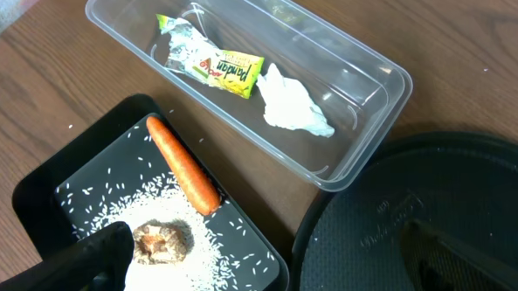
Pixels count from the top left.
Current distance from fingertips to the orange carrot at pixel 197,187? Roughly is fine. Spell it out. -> two hundred twenty-four millimetres
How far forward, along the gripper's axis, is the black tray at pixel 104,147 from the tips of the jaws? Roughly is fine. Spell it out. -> two hundred thirty-two millimetres
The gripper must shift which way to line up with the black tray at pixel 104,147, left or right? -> left
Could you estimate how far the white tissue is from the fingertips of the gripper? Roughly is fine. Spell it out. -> two hundred twenty-six millimetres
